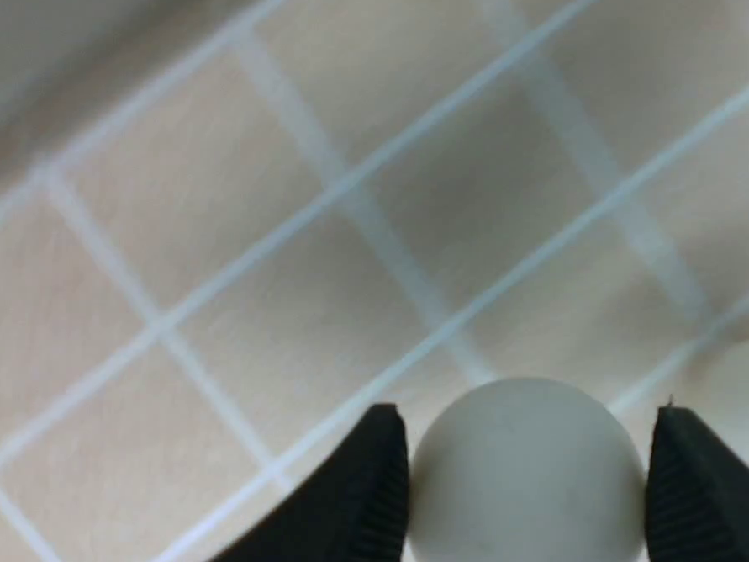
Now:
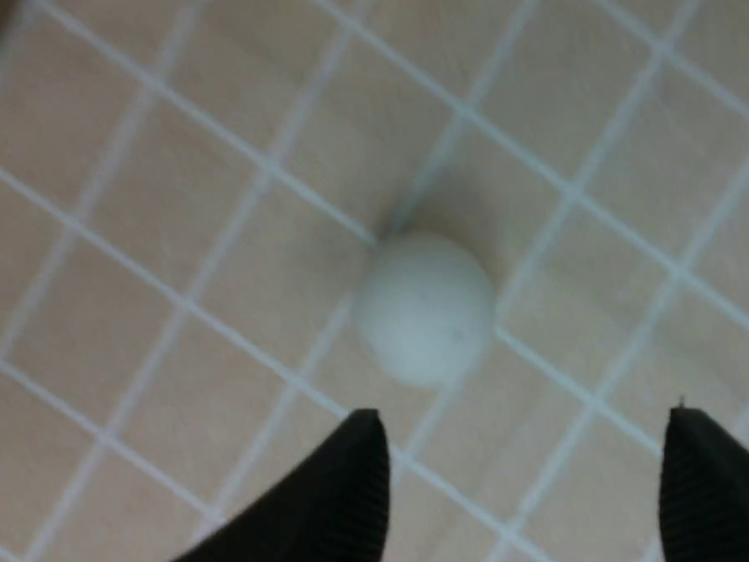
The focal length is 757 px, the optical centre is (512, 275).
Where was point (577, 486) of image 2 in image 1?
out of view
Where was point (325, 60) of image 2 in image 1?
[679, 146]
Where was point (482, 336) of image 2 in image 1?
out of view
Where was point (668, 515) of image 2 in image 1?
on the gripper
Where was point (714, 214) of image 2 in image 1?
out of view
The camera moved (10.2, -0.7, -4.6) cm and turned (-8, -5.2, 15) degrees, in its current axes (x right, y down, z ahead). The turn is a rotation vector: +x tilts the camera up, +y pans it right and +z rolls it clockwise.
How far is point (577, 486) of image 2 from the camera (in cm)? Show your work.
In image 1: out of view, so can't triangulate
Depth ≈ 24.1 cm
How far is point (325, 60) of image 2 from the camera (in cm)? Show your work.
In image 1: (679, 146)
Lens distortion: small
With the camera's turn undone = (679, 146) rotated by (8, 5.2, -15) degrees = (704, -21)
Parallax in x = 704 - 325 = 379 px
Pixels from centre = 704 - 512 = 192 px
Depth = (focal length × move right - pixels from centre × move ahead) / parallax = (757 × 10.2 - 192 × (-4.6)) / 379 = (7721.4 - (-883.2)) / 379 = 8604.6 / 379 = 22.7 cm
